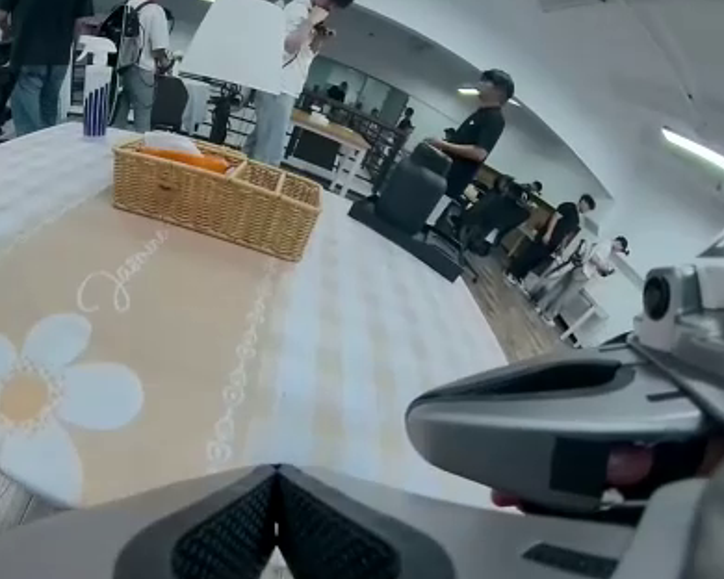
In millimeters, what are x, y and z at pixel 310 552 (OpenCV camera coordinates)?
(-11, 86, 68)

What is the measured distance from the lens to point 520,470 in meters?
0.074

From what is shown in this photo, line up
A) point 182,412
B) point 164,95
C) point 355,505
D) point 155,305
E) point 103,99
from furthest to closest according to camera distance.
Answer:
point 164,95 > point 103,99 > point 155,305 > point 182,412 > point 355,505

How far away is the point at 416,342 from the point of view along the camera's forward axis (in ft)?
1.135

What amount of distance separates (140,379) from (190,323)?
66 mm

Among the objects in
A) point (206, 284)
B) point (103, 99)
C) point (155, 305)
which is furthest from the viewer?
point (103, 99)

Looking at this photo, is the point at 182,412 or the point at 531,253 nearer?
the point at 182,412

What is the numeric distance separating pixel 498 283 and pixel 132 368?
3.689 m

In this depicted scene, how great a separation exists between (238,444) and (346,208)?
0.568m

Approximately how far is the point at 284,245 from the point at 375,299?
14.0cm

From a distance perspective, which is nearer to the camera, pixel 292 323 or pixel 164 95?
pixel 292 323

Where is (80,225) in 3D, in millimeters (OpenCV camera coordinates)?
(-311, -90, 218)

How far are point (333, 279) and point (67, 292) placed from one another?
0.293 meters

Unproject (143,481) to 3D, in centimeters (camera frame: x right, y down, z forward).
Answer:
(-11.4, 10.5, 9.9)

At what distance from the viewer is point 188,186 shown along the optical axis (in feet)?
1.001

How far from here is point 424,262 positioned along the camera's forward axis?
60.0 centimetres

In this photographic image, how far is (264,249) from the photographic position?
0.343 m

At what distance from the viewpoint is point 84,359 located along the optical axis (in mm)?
126

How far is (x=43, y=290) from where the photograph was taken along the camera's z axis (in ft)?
0.452

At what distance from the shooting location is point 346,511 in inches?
2.55

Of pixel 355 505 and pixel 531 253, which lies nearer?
pixel 355 505

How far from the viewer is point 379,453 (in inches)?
7.84

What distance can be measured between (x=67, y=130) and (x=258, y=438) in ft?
2.846
